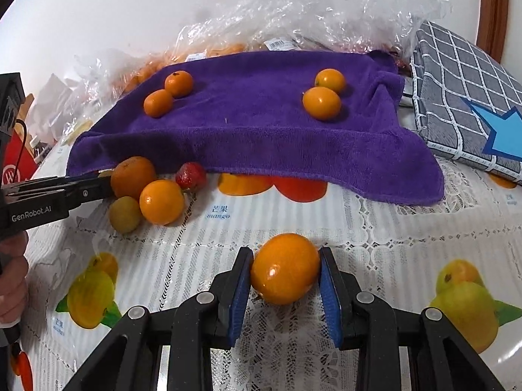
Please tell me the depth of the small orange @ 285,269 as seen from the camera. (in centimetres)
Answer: It's roughly 9.7 centimetres from the lens.
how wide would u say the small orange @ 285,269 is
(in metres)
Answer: That'd be about 0.034 metres.
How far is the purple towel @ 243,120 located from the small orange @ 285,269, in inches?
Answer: It's about 6.7 inches.
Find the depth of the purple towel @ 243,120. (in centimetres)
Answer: Looks like 22.1 centimetres.
